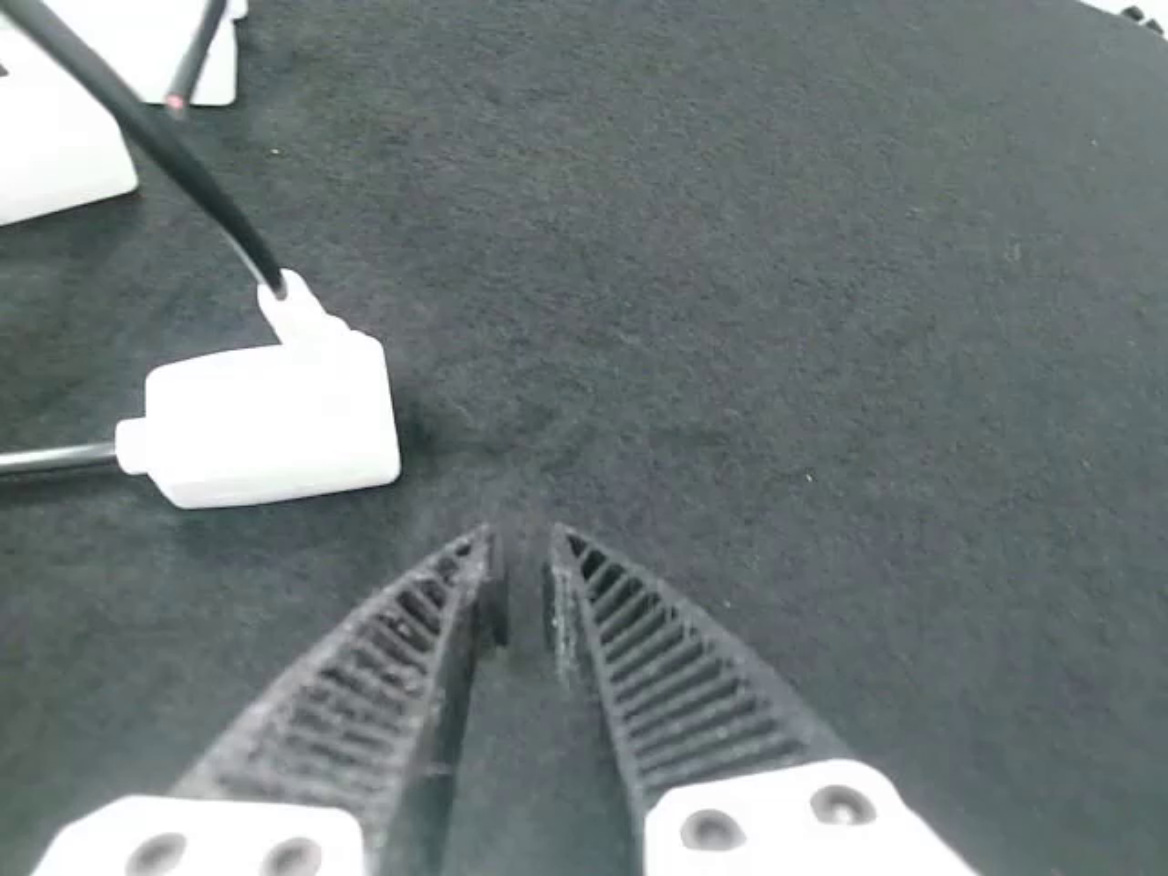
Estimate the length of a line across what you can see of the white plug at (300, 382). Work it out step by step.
Real size ≈ 4.7 cm
Edge pixels: (144, 407), (386, 369)
Size in the image = sqrt((386 - 144)^2 + (407 - 369)^2) = 245 px
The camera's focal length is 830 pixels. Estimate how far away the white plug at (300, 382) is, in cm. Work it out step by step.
Depth = focal length * real size / size in the image = 830 * 4.7 / 245 = 15.9 cm
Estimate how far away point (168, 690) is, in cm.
16.1
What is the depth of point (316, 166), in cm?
22.7
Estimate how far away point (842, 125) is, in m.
0.273
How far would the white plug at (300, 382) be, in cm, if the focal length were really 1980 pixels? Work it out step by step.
Depth = focal length * real size / size in the image = 1980 * 4.7 / 245 = 38.0 cm
